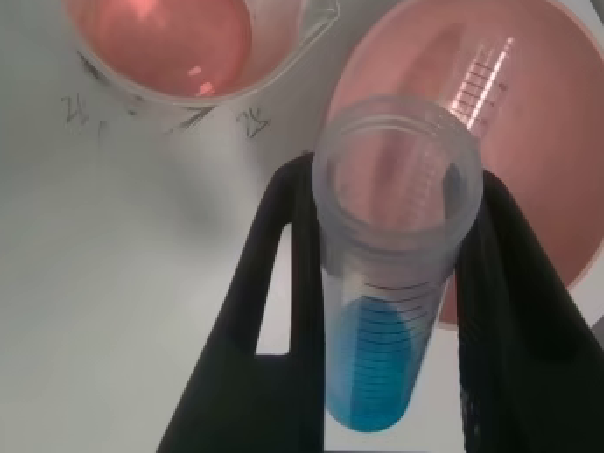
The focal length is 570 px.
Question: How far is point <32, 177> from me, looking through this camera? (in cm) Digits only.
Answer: 25.6

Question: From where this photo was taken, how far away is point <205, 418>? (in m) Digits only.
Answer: 0.074

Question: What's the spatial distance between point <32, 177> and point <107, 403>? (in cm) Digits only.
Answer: 11.1

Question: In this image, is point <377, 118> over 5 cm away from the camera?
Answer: Yes.

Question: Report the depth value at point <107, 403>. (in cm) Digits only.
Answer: 27.9

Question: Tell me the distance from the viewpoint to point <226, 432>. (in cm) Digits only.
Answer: 7.2

